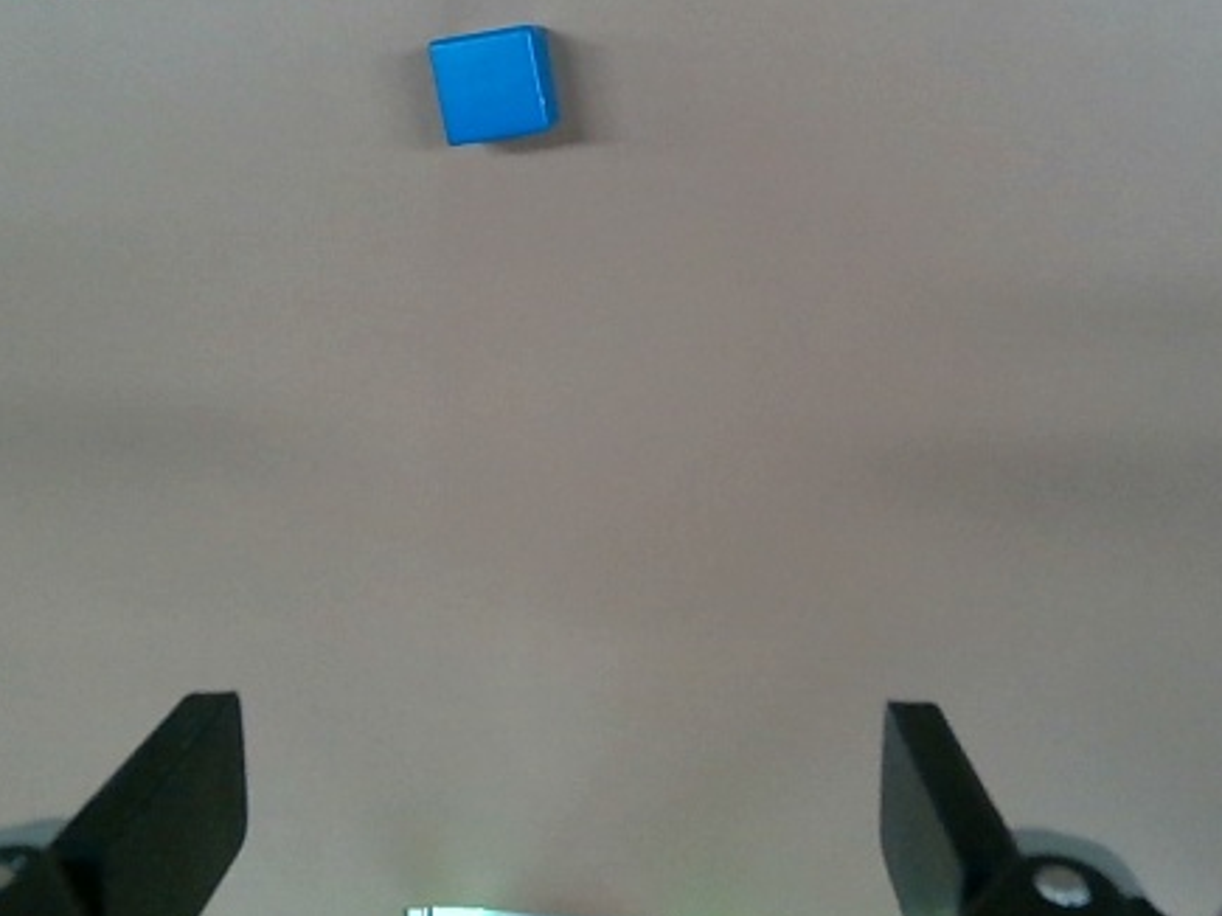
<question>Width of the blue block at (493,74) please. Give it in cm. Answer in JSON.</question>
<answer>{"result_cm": 5.5}</answer>
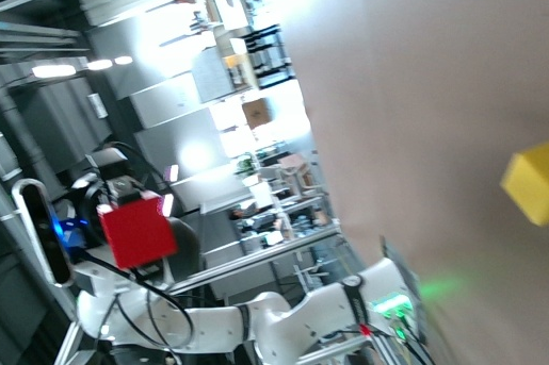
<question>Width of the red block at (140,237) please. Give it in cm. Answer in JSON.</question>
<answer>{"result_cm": 4.7}</answer>
